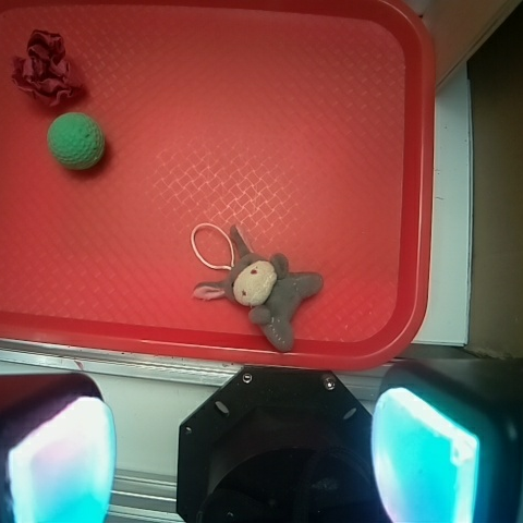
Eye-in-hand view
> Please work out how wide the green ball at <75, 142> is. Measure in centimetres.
4.1
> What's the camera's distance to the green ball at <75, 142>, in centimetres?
25.0
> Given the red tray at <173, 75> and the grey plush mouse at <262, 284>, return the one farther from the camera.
red tray
